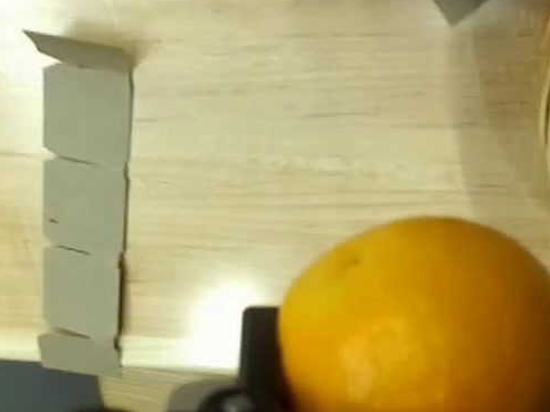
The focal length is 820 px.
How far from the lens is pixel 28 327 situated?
0.434 m

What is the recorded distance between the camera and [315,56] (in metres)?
0.353

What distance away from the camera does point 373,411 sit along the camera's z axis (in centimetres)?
12.2

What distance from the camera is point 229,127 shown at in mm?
372

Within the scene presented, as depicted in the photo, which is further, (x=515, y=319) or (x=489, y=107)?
(x=489, y=107)

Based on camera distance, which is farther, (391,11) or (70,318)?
(70,318)

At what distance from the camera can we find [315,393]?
128 millimetres

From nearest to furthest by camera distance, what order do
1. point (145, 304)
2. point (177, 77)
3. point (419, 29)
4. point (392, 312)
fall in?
point (392, 312) < point (419, 29) < point (177, 77) < point (145, 304)

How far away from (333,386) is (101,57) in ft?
0.924

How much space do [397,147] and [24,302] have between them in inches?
8.43

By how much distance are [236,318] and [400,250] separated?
0.886ft

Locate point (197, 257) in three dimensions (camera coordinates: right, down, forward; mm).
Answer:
(-38, 25, 395)

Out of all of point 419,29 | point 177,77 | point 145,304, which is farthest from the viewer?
point 145,304

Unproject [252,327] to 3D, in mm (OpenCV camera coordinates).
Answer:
(-4, 23, 151)

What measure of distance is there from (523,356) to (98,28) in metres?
0.295

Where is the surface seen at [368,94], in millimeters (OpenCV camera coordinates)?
(39, -47, 351)

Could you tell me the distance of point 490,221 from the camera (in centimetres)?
35.4

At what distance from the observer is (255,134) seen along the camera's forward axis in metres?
0.370

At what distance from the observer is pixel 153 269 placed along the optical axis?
1.324 feet

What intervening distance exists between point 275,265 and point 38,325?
0.458ft

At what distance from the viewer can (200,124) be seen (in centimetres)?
37.6

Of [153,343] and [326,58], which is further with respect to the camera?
[153,343]

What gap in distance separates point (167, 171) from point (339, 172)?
0.082m
